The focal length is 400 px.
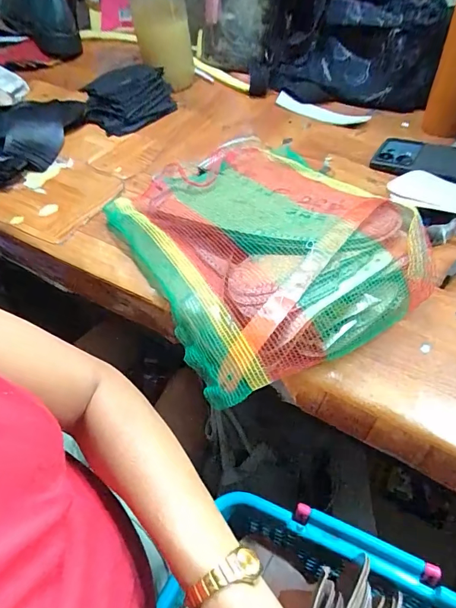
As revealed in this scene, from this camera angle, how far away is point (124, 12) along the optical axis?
3.490 ft

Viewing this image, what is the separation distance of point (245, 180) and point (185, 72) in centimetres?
46.3

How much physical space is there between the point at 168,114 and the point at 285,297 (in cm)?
52.0

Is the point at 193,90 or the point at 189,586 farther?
the point at 193,90

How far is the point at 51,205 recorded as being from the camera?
1.910 ft

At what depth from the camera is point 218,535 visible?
0.854 ft

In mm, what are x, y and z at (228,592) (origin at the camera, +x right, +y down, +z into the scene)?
(0, 181, 229)

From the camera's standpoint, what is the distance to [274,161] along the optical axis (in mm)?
584

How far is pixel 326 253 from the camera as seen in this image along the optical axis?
0.405 metres

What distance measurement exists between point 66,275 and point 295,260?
315 millimetres

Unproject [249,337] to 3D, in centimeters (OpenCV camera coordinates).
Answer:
(2.0, 3.2, 36.5)

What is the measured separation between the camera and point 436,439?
0.334 m

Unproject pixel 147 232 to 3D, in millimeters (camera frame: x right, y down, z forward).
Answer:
(-97, -84, 495)

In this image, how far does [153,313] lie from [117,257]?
0.095m

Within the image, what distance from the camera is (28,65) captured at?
38.07 inches

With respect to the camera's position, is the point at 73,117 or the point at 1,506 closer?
the point at 1,506

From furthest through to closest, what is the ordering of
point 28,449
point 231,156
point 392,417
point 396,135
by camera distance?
point 396,135, point 231,156, point 392,417, point 28,449

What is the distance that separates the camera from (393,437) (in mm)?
350

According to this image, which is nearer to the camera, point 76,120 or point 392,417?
point 392,417

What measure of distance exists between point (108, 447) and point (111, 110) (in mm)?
651

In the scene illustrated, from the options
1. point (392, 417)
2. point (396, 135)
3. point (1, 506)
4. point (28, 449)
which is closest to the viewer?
point (1, 506)

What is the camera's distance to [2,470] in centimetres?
20.2

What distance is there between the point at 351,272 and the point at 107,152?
0.491 metres
